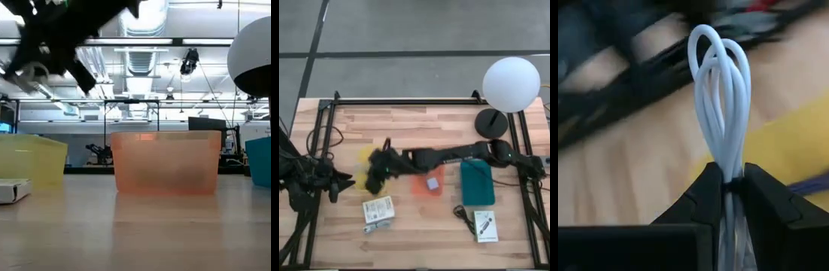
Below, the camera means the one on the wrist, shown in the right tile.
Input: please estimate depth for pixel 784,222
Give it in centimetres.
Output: about 6.0 cm
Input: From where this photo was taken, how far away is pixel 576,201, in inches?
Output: about 13.6 in
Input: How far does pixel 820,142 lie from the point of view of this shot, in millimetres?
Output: about 247 mm
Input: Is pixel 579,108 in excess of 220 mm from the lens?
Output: yes
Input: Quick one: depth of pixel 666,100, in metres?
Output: about 0.364 m
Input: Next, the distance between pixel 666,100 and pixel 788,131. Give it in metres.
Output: about 0.181 m
